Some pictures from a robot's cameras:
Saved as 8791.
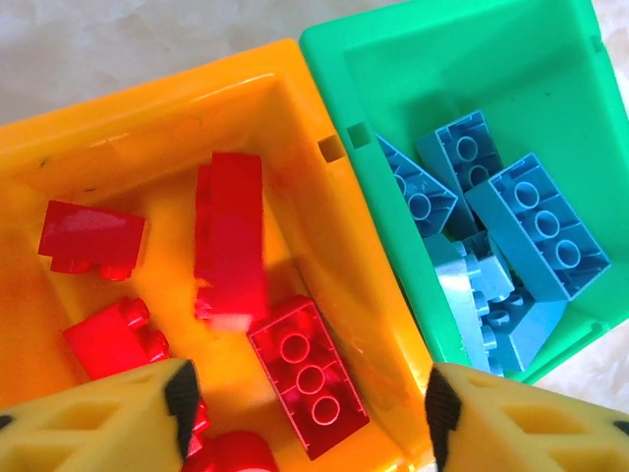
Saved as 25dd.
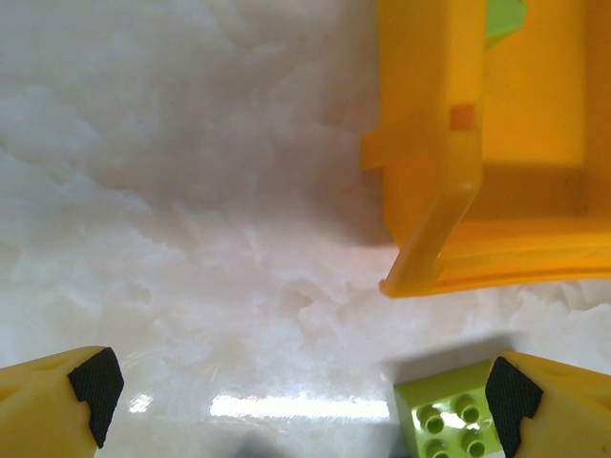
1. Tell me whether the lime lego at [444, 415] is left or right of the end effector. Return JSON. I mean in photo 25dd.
{"estimate": "right"}
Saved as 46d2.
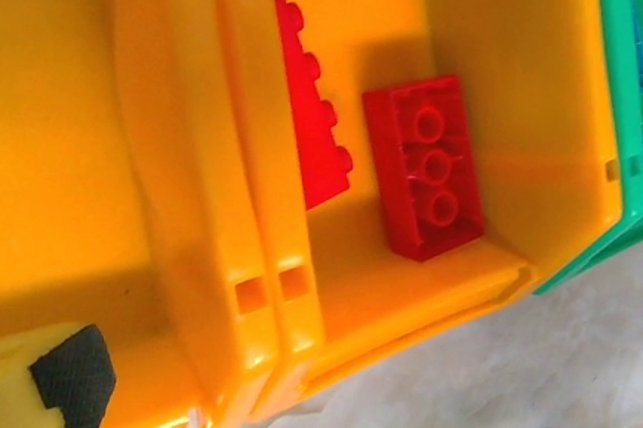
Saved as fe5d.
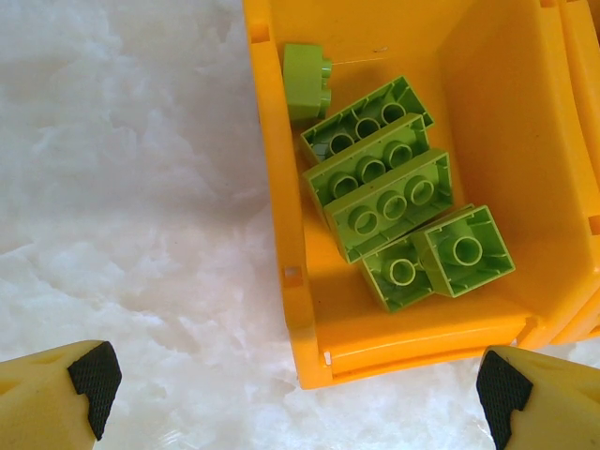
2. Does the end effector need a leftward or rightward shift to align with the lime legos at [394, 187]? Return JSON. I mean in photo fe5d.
{"estimate": "right"}
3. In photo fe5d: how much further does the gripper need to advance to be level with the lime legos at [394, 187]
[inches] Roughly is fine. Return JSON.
{"estimate_in": 4}
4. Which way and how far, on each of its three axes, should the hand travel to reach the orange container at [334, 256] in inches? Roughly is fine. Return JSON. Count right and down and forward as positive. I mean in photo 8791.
{"right_in": 0, "down_in": 0, "forward_in": 2}
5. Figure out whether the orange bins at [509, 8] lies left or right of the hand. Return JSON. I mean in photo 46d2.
{"estimate": "right"}
